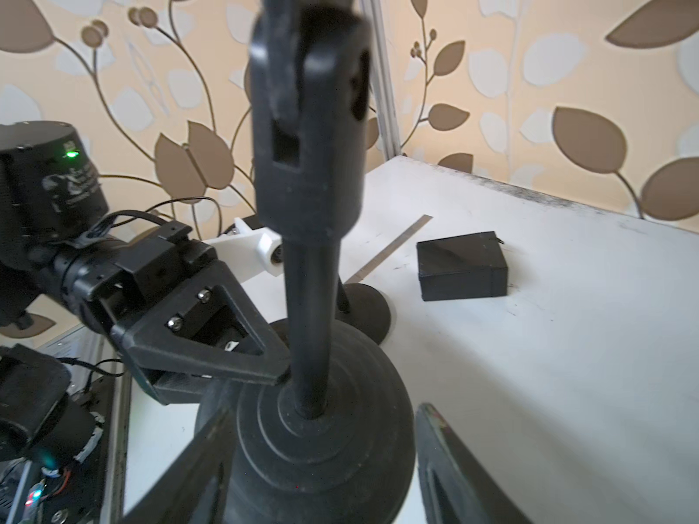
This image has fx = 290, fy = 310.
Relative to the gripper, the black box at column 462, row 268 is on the right.
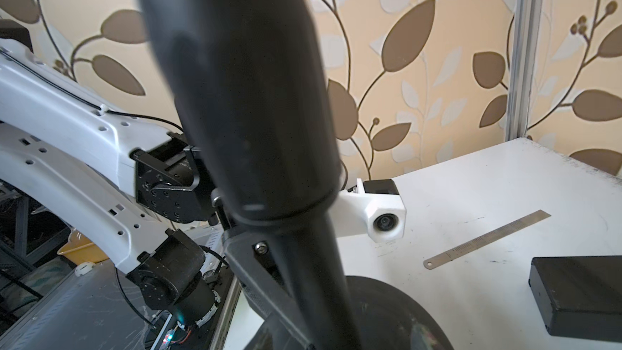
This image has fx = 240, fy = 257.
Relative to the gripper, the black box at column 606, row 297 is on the right.
